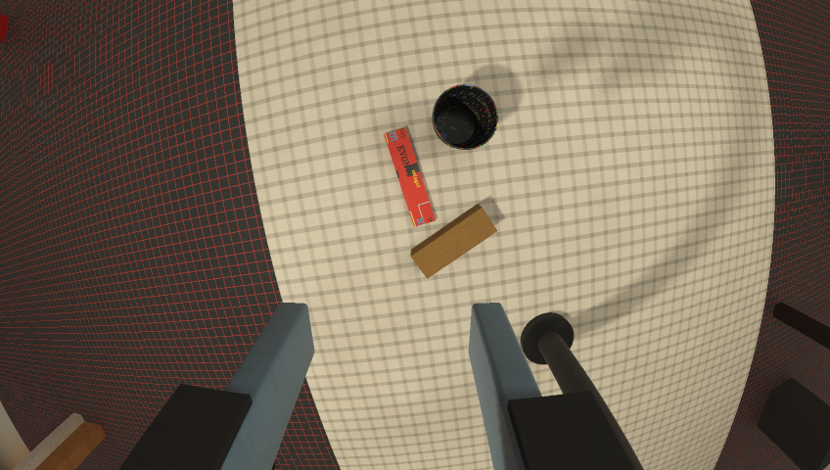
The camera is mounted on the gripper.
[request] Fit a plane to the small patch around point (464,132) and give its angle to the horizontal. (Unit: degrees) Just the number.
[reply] 1
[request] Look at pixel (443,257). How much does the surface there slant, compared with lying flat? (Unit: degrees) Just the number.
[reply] 0
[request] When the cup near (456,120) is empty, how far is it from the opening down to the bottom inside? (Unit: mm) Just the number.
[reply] 112
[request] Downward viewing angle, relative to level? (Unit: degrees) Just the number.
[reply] 78
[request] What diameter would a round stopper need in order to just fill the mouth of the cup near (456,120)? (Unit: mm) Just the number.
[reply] 71
